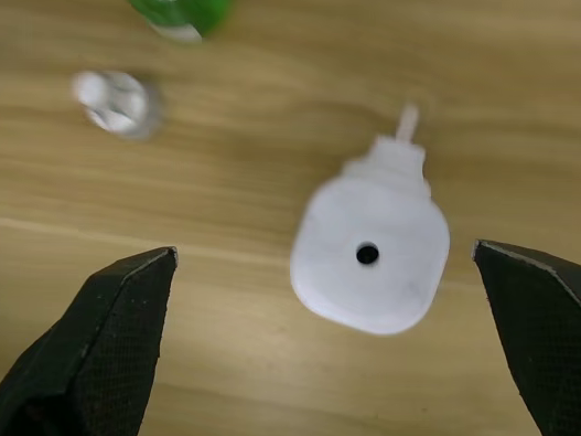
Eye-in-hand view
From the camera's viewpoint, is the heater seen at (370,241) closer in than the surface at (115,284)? No
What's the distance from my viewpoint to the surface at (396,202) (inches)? 6.2in
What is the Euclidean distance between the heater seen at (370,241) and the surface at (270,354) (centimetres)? 8.1cm
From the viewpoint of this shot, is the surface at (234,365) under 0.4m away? Yes
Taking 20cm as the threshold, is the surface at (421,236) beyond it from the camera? No
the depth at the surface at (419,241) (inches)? 6.1in
